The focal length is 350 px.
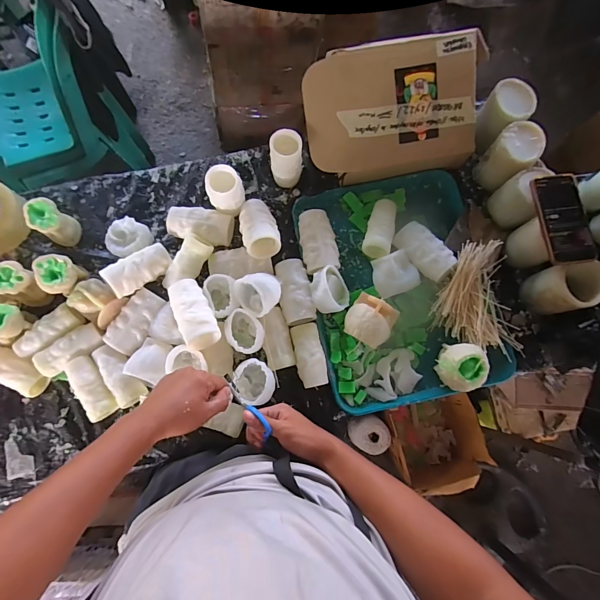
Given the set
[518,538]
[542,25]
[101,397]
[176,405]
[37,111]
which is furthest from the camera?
[542,25]

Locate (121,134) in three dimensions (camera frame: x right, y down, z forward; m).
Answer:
(-0.568, -0.526, 1.116)

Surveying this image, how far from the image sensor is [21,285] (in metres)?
0.606

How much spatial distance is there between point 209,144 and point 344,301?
1166 mm

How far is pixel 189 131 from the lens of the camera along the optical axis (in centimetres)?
149.4

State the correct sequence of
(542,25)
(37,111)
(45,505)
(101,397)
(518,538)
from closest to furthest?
(45,505), (101,397), (37,111), (518,538), (542,25)

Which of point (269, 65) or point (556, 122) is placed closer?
point (269, 65)

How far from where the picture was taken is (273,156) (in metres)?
0.644

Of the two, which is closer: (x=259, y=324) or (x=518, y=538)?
(x=259, y=324)

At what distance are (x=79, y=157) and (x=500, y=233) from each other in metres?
1.121

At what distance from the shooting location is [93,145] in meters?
1.034

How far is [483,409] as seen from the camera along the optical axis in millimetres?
1161

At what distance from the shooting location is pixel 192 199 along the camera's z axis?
716mm

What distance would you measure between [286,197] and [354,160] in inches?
6.08

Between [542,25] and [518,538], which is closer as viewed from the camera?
[518,538]

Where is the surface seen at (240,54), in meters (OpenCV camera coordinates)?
(-0.184, -0.753, 1.077)

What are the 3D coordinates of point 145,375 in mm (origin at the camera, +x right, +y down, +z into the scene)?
(-262, 128, 592)

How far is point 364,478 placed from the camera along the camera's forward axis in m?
0.459

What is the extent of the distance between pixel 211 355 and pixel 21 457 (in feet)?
1.232

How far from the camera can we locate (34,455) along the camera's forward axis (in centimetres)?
62.0

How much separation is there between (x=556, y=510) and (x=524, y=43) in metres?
1.862

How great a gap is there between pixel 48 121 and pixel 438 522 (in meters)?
1.382

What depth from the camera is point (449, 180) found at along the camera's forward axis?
2.320 ft
